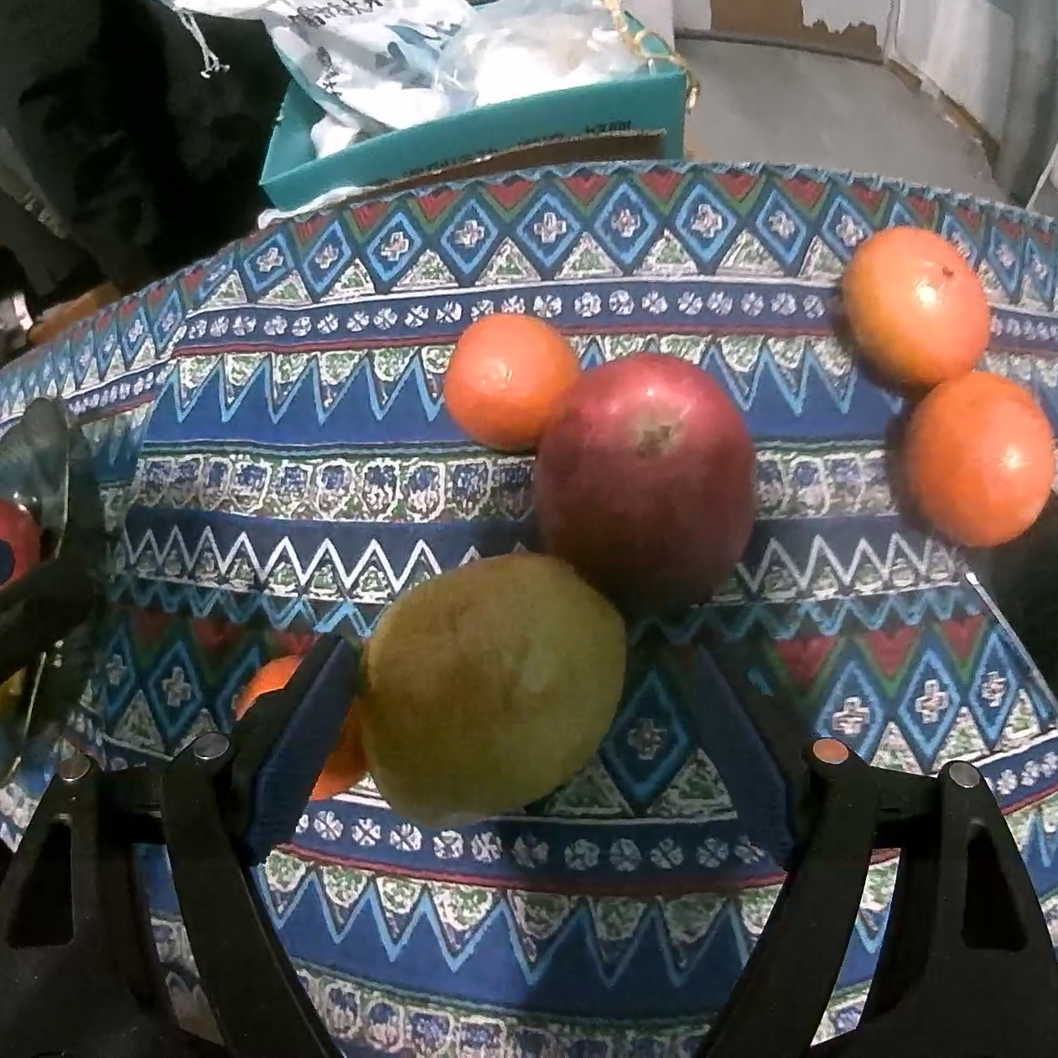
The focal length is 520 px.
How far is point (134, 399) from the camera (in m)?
0.25
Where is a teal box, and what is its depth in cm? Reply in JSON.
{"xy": [645, 102], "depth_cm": 29.8}
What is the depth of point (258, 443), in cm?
19.7
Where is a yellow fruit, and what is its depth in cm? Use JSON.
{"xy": [491, 685], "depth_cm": 10.5}
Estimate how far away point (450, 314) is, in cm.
21.1
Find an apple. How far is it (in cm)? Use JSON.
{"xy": [645, 458], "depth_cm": 12.6}
